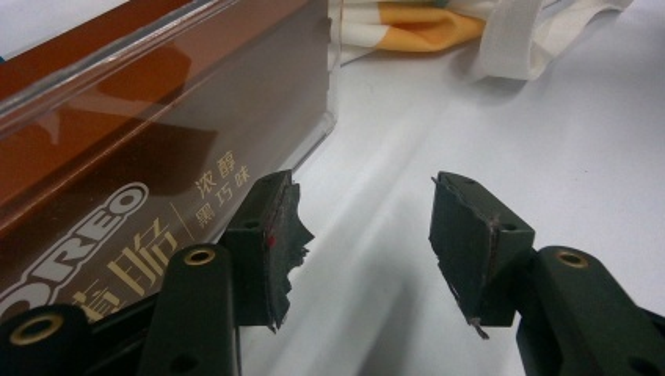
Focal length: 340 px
Q: Which is closer to the camera if you compare the point at (146, 107) and the point at (635, 243)? Return JSON.
A: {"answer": "point at (146, 107)"}
Q: Looking at this photo, what's the depth of the point at (358, 122)? Report lengths in mm. Return JSON.
A: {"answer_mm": 163}
Q: Which lies at a shorter distance from the camera: the point at (214, 180) or the point at (537, 146)? Return JSON.
A: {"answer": "point at (214, 180)"}
Q: what is distance of the point at (436, 332) to the camera
Report lengths in mm. Return JSON.
A: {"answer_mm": 108}
Q: What's the distance from my viewpoint to the point at (662, 195)? Report lengths in mm. Return JSON.
A: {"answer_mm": 142}
Q: If I drew a straight line from the point at (146, 107) to the point at (662, 195), how long would it be? Report lengths in mm. Return JSON.
A: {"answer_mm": 192}
